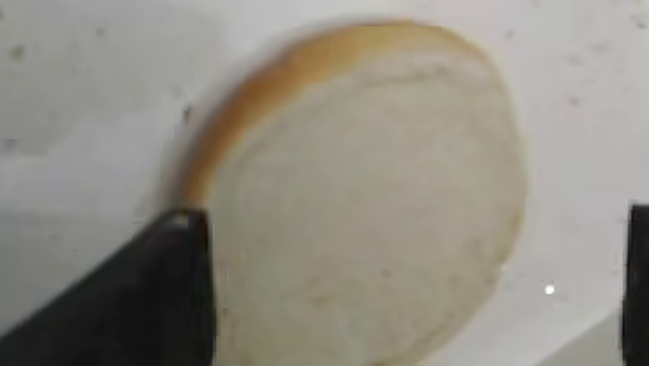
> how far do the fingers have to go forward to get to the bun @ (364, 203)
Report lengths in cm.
approx. 9.0 centimetres
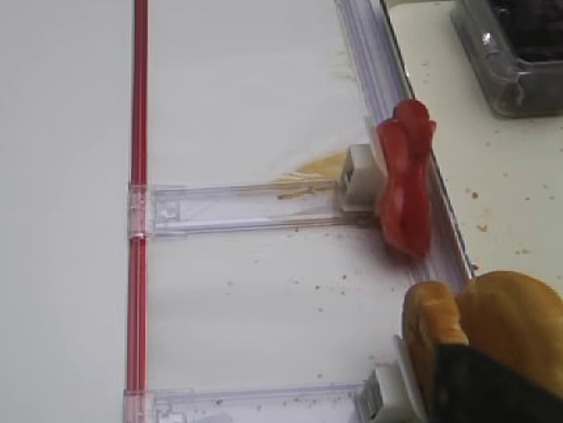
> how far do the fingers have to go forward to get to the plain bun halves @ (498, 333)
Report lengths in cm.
approx. 14.0 centimetres
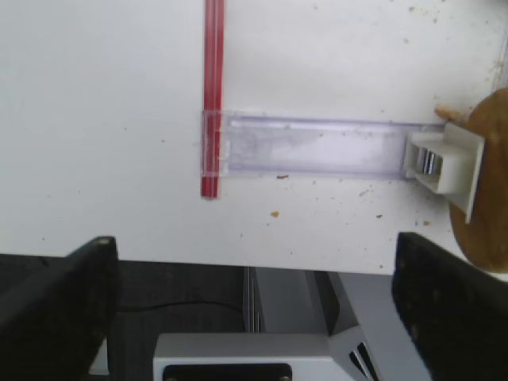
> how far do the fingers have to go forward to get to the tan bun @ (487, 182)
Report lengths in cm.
approx. 6.1 centimetres
